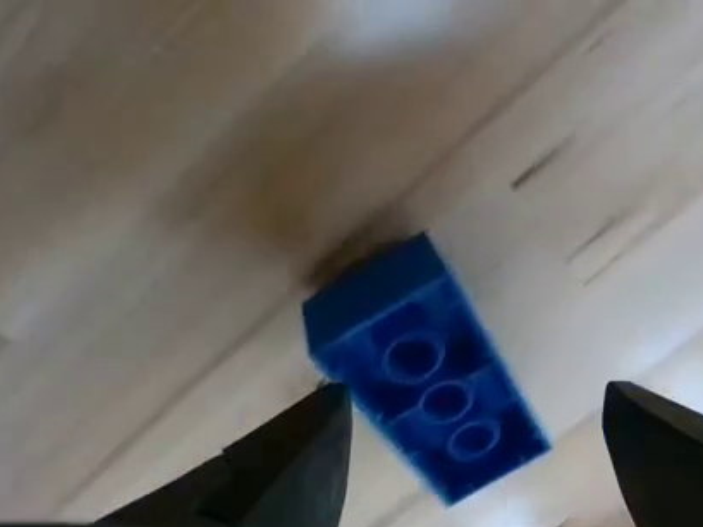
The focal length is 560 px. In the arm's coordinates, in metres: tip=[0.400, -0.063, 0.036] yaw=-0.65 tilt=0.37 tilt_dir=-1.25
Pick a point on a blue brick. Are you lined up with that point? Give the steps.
Blue brick: pixel (425, 368)
Going straight down, the gripper lands at: (461, 362)
Error right in the picture ≈ -0.009 m
Error up in the picture ≈ 0.000 m
Picture right, in the arm's axes = (cos(yaw), sin(yaw)) = (cos(-0.65), sin(-0.65)) = (0.796, -0.605)
Picture up, in the arm's axes = (-sin(yaw), cos(yaw)) = (0.605, 0.796)
Move = error right × picture right + error up × picture up = -0.009 × (0.796, -0.605) + 0.000 × (0.605, 0.796) = (-0.007, 0.005) m
Goal = tip + move = (0.400, -0.063) + (-0.007, 0.005) = (0.393, -0.058) m
Distance to move = √((-0.007)² + 0.005²) = 0.009 m
Lined up (within 0.02 m)? 0.009 < 0.02, so yes
